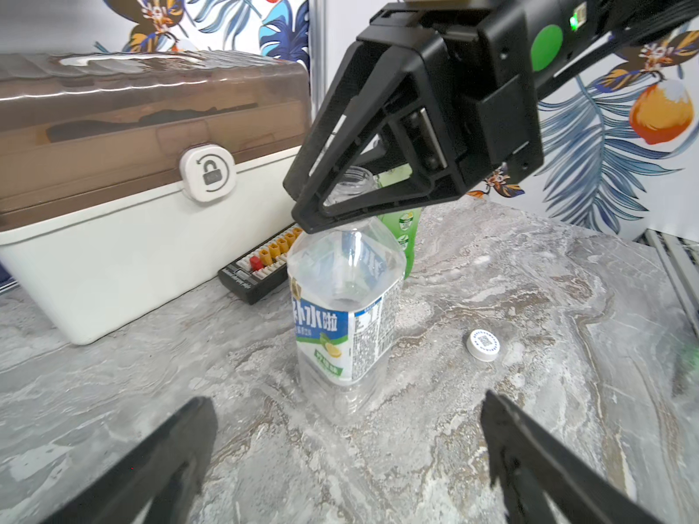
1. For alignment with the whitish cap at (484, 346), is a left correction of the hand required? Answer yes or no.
No
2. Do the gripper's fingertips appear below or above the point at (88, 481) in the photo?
Above.
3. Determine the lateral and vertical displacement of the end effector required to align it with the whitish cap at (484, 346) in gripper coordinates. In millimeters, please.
140 mm right / 137 mm down.
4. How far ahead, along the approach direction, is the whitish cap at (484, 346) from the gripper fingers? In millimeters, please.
168 mm.
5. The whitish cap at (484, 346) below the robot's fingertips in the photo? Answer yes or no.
No.
